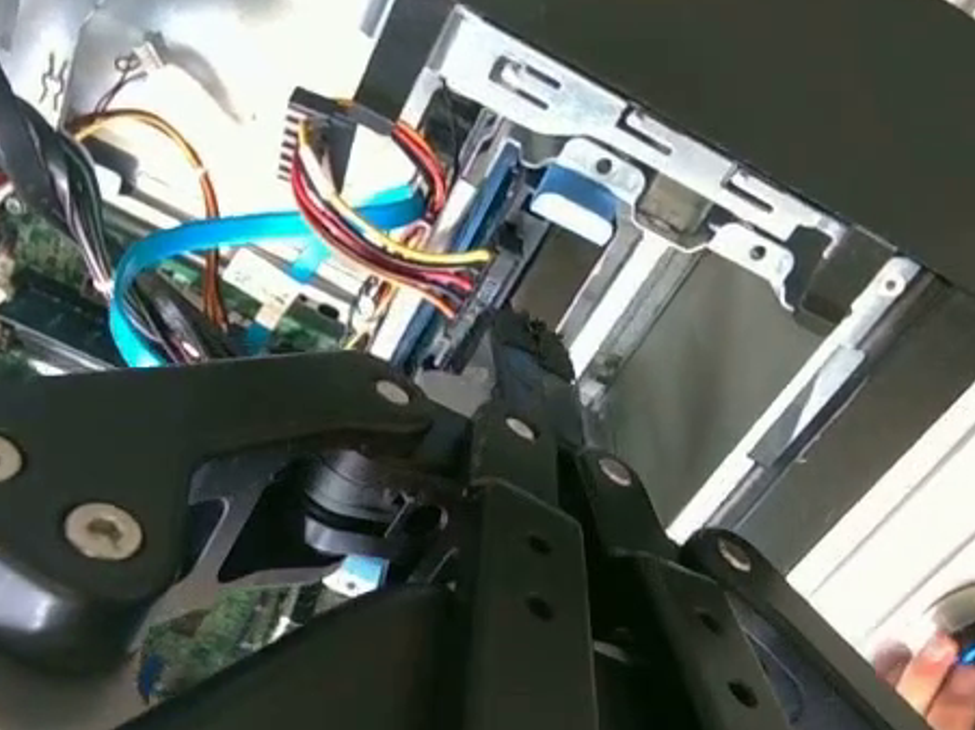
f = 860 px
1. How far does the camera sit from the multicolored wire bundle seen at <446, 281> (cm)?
Maybe 18.1 cm.
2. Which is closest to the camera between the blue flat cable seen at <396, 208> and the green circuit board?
That's the blue flat cable.
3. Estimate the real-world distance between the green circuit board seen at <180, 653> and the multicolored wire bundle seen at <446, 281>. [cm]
I get 34.2 cm.
